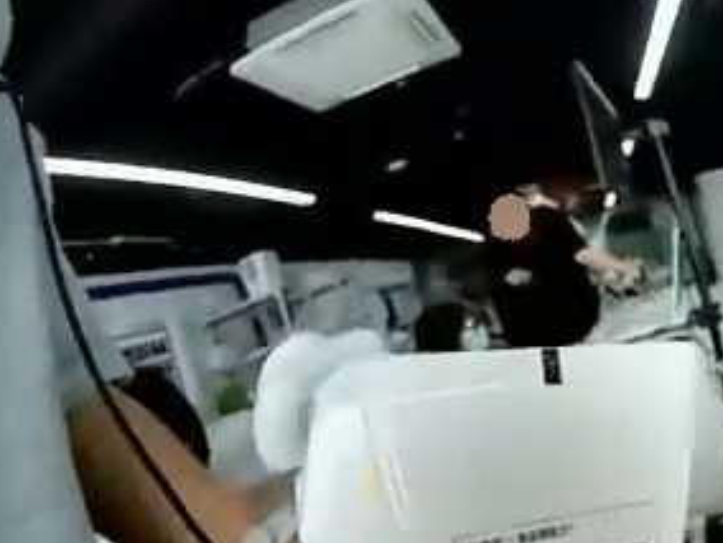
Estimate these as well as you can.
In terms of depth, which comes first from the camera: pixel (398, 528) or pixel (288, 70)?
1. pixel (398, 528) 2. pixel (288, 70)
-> 1
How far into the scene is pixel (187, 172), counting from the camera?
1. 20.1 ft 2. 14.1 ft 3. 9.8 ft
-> 2
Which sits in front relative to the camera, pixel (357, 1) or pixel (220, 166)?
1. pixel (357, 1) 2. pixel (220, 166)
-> 1
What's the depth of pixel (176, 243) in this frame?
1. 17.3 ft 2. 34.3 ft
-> 1
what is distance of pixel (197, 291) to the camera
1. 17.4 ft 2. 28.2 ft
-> 1
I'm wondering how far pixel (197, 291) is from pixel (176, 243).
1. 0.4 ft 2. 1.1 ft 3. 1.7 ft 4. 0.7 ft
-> 3
